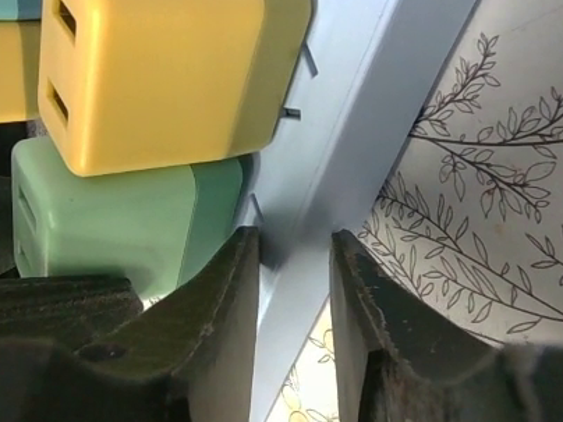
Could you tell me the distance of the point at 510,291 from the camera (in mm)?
128

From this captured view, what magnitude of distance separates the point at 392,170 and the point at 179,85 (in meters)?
0.062

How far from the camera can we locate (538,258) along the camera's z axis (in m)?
0.121

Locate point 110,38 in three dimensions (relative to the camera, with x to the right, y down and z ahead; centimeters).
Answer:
(-2.7, -2.8, 9.6)

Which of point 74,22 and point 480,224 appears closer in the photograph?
point 74,22

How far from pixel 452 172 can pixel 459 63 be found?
0.95 inches

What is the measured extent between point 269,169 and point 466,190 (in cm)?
4.4

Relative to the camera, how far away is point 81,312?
0.131 metres

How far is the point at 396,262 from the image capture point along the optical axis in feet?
0.505

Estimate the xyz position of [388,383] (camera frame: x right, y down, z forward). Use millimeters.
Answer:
(11, 17, 62)

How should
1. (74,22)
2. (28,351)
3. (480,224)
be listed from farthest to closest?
(480,224), (74,22), (28,351)

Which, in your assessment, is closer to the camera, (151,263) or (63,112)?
(63,112)

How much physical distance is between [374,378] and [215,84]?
65 millimetres

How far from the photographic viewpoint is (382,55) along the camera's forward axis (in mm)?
110

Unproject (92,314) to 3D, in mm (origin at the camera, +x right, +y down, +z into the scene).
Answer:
(-41, 22, 133)

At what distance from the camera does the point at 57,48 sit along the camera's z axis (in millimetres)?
108

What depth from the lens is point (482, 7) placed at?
0.388 ft

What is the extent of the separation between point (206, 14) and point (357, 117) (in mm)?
36

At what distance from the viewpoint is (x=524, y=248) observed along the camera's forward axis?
123 mm

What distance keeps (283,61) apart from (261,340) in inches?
3.37

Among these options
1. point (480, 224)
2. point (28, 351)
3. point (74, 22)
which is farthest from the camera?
point (480, 224)

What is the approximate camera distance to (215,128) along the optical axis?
12.1 centimetres
